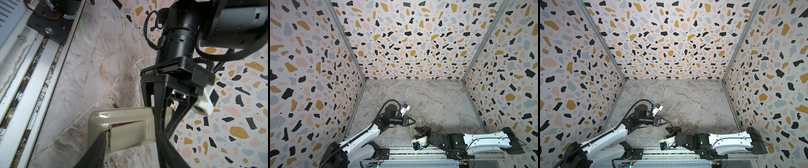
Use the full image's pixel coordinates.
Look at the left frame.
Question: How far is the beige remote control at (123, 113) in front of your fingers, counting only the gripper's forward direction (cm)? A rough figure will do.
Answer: Approximately 3 centimeters

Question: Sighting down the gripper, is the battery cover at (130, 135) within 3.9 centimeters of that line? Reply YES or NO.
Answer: YES

